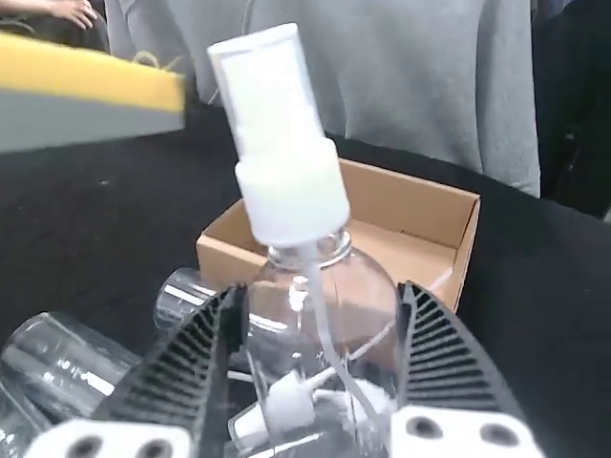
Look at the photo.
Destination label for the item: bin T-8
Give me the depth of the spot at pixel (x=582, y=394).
250 mm

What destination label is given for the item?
Bin T-8

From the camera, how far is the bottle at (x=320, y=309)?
100 mm

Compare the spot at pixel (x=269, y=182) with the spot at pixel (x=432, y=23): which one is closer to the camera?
the spot at pixel (x=269, y=182)

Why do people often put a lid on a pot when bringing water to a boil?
The lid traps heat, so the water boils sooner.

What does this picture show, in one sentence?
A gripper is holding a clear spray bottle in front of an open cardboard box, with other clear bottles lying on a dark surface.

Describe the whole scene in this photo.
A gripper with black ribbed fingers holds a clear bottle with a white spray top over a dark surface. An open cardboard box sits behind it, and more clear bottles and white spray tops lie nearby. Grey fabric hangs in the background, and a blurry yellow and grey object juts in from the left.

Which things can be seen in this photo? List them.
Clear bottles, white spray tops, a cardboard box, gripper fingers, grey fabric

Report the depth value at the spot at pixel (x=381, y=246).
354 mm

